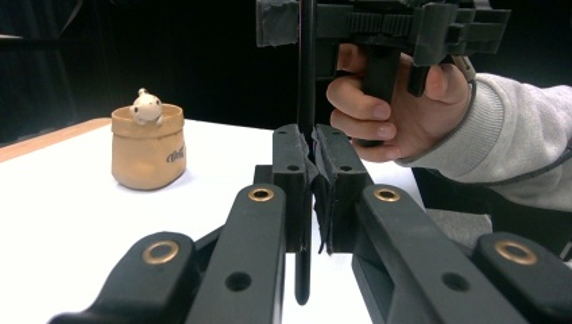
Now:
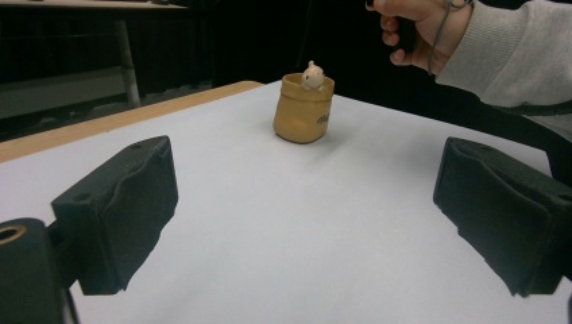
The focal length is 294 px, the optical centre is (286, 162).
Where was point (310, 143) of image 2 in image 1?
[163, 188]
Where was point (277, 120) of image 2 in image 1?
[115, 166]
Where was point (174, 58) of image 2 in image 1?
[24, 99]
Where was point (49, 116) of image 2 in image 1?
out of view
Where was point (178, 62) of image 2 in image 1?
[31, 103]
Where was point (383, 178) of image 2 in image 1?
hidden
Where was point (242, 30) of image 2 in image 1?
[101, 60]
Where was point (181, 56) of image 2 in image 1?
[33, 95]
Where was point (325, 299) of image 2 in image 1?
out of view
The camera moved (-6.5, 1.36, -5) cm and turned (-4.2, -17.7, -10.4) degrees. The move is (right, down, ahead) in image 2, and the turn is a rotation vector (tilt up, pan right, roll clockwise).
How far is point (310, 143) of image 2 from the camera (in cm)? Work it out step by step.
In image 1: (163, 188)
Lens distortion: small
Corrected for the turn = (163, 188) rotated by (4.2, 17.7, 10.4) degrees = (259, 152)
Shift in x = 259 - 310 = -51 px
Pixels from centre = 259 - 286 = -27 px
Depth = (focal length * move right - pixels from centre * move ahead) / shift = (294 * (-6.5) - (-27) * (-5)) / (-51) = (-1911 - 135) / (-51) = -2046 / (-51) = 40.1 cm
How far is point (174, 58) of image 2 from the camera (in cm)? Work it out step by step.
In image 1: (24, 99)
Lens distortion: small
Corrected for the turn = (24, 99) rotated by (4.2, 17.7, 10.4) degrees = (165, 58)
Shift in x = 165 - 174 = -9 px, too small to triangulate
Depth ~ 239.4 cm
